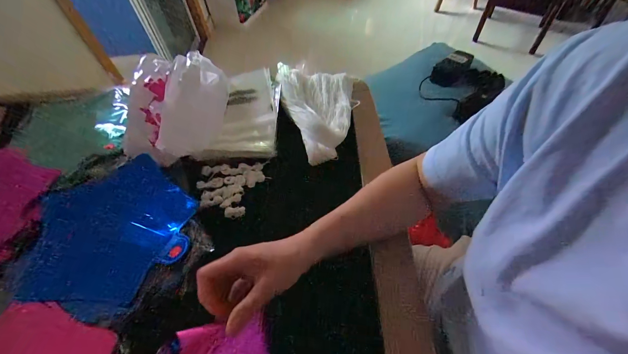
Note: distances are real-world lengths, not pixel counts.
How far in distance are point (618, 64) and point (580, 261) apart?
0.429ft

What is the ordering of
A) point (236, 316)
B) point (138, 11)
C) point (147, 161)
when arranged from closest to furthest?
point (236, 316) < point (147, 161) < point (138, 11)

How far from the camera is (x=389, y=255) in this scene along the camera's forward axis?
35.8cm

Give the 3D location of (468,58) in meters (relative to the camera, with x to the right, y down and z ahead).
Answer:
(0.433, -0.332, 0.787)

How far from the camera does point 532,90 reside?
0.226 metres

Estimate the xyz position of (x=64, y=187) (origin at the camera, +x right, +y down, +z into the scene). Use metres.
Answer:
(-0.418, 0.017, 0.470)

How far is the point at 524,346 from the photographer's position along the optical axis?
8.75 inches

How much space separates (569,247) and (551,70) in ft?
0.441

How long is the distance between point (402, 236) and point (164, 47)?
7.806 feet

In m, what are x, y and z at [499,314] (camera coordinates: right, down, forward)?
(0.167, 0.123, 0.252)

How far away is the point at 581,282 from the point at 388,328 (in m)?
0.199

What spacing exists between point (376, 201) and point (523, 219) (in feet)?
0.549

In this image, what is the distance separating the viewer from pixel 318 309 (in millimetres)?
334

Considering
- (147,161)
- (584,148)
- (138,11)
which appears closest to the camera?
(584,148)

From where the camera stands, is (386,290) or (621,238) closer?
(621,238)

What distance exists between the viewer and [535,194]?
0.223 meters

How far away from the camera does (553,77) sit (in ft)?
0.703

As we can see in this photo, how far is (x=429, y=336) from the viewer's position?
0.318 metres

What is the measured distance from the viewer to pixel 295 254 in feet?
1.080

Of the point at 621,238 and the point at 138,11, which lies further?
the point at 138,11

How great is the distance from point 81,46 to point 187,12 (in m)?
1.048

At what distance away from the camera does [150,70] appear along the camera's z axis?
56.9 centimetres
